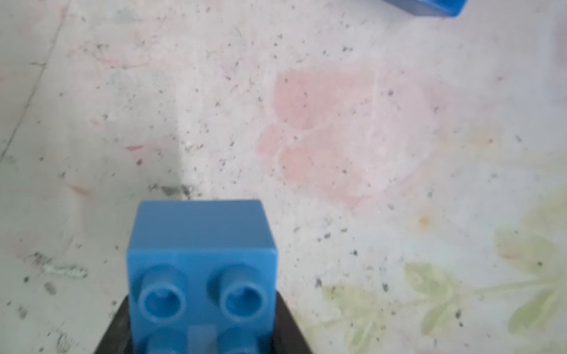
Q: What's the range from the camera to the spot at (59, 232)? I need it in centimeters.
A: 13.3
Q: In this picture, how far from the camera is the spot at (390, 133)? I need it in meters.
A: 0.142
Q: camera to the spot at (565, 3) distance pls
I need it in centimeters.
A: 13.3
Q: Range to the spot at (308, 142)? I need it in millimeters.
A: 137
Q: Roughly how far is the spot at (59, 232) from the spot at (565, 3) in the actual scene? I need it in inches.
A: 8.1
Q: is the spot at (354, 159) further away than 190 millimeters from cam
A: no
